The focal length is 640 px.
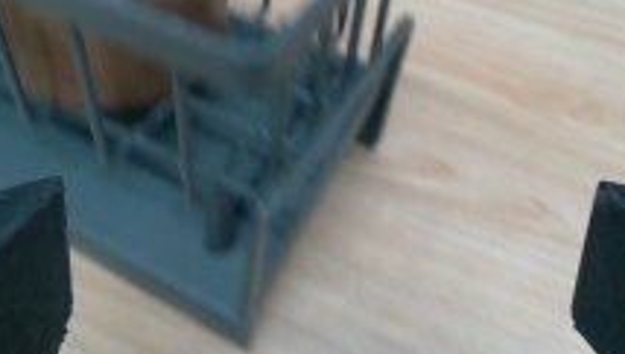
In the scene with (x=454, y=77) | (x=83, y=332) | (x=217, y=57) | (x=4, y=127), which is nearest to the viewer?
(x=217, y=57)

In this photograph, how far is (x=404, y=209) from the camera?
222mm

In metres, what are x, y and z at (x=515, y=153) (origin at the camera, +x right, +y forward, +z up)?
(0.075, 0.244, 0.009)

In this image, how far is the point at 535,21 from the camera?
0.30 m

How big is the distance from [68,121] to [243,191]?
0.08m

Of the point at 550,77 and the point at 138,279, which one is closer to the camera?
the point at 138,279

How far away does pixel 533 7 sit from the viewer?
0.31m

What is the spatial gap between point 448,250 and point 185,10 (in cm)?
11.2

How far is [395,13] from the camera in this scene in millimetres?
296

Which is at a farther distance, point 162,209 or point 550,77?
point 550,77

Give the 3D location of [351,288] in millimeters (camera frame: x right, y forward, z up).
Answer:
(12, 199, -35)

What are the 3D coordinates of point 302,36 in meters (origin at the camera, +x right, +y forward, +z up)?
(-0.002, 0.115, 0.025)

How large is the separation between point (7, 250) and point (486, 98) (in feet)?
0.73

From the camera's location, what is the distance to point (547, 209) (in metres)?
0.23

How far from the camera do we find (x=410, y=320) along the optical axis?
0.19m

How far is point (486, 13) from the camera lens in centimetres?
30.2

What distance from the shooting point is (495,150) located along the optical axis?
0.24m

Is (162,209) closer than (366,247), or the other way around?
(162,209)

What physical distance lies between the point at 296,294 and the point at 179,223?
0.138 feet

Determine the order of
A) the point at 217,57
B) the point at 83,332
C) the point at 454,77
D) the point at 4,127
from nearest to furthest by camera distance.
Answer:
the point at 217,57 < the point at 83,332 < the point at 4,127 < the point at 454,77

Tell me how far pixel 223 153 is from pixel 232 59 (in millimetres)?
82

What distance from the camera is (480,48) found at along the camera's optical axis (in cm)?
28.4
